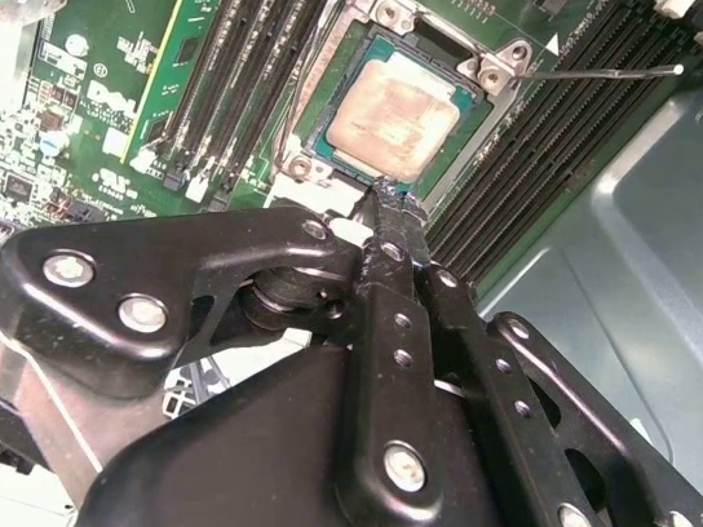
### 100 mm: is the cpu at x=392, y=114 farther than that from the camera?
yep

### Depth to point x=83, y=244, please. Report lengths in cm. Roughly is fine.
7 cm, roughly.

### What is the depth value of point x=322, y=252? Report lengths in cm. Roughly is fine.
11 cm from the camera.

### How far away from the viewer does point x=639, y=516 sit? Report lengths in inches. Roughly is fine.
Somewhere near 3 in.

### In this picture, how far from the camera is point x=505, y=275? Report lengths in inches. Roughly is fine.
About 10 in from the camera.

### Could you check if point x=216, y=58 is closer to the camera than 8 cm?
nope

